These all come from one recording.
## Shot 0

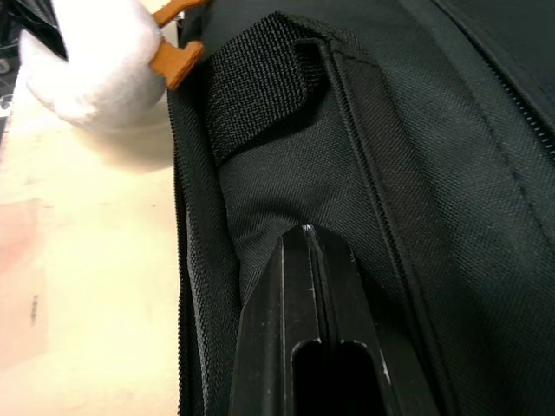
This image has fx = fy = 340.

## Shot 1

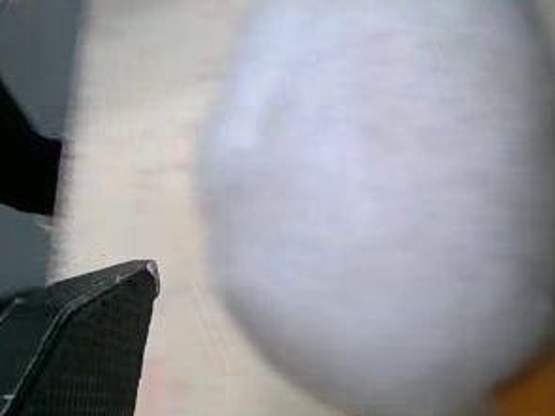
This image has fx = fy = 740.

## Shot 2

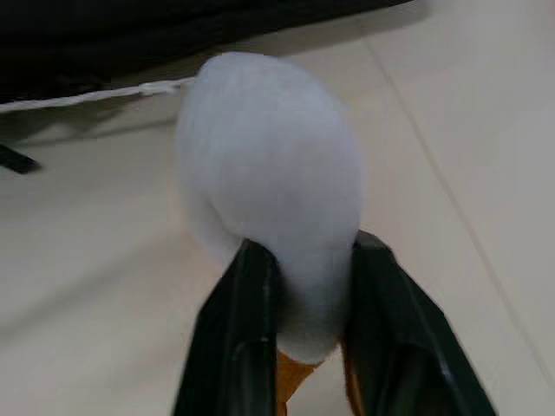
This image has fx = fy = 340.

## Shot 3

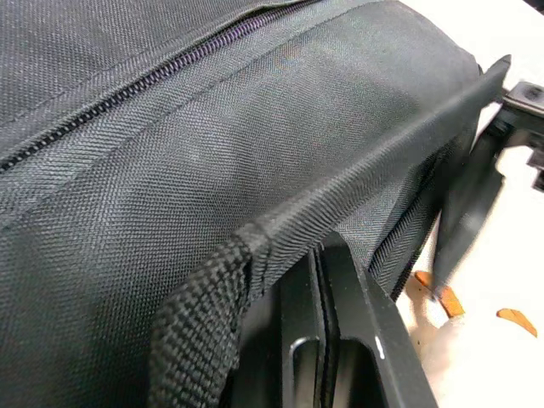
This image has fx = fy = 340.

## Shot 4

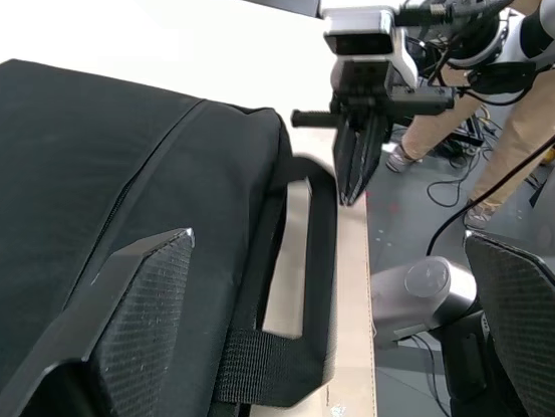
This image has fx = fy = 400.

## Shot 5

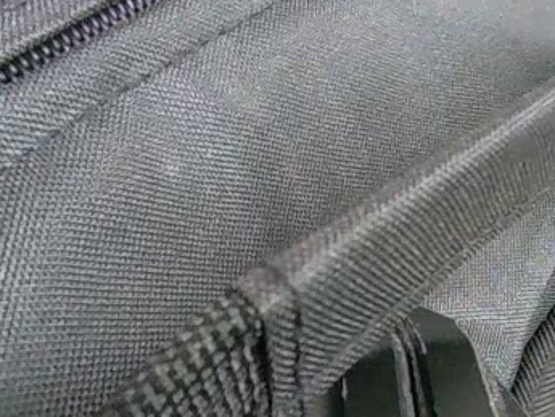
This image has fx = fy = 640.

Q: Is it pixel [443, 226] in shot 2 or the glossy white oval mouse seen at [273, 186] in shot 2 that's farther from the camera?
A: pixel [443, 226] in shot 2
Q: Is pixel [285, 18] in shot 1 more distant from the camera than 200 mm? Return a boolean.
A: false
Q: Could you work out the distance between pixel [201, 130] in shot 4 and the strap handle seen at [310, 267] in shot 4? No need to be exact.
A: 153 mm
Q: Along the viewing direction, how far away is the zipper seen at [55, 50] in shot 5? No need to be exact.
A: 93 mm
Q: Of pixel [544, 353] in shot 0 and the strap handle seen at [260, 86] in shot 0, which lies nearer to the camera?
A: pixel [544, 353] in shot 0
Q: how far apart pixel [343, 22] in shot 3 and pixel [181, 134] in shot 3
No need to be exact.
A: 95 mm
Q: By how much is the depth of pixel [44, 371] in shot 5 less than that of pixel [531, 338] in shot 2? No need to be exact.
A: 106 mm
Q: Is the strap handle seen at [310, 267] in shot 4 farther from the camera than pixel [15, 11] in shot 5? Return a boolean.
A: true
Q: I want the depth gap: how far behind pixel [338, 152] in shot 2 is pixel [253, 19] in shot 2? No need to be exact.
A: 67 mm
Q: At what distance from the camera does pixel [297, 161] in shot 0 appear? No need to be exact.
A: 105 mm
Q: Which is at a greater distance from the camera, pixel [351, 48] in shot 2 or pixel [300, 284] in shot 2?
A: pixel [351, 48] in shot 2
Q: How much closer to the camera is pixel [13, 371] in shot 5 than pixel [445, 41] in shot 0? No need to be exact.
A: 33 mm
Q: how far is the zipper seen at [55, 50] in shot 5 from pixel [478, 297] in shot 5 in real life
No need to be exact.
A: 74 mm
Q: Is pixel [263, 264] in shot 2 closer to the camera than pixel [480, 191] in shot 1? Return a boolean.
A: true
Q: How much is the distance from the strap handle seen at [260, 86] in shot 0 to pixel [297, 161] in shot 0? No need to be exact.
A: 29 mm
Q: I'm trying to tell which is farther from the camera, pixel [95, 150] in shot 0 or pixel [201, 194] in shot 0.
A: pixel [95, 150] in shot 0
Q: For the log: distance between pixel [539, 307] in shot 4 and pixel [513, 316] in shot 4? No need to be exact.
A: 9 mm
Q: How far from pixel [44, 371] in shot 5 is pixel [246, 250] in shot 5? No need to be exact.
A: 30 mm
